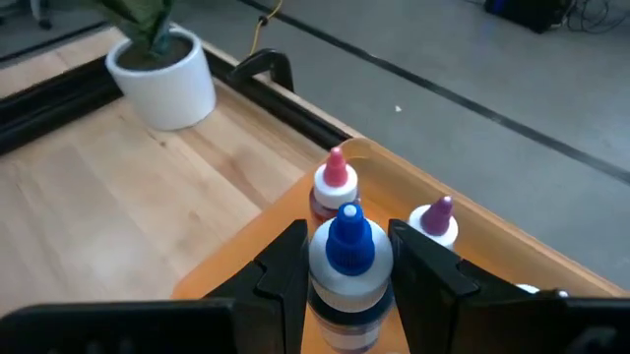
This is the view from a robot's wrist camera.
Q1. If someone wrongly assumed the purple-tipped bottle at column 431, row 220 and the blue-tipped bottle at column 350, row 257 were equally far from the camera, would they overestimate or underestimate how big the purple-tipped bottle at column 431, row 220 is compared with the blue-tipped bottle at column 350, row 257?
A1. underestimate

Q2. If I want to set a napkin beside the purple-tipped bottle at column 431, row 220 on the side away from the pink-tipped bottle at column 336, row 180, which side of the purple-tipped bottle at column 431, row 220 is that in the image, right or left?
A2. right

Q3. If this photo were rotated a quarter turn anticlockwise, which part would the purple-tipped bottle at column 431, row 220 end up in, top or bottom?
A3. top

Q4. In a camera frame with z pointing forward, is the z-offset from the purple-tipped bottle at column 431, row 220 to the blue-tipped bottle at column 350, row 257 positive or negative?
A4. negative

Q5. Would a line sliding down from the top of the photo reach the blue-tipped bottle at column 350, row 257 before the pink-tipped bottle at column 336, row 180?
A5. no

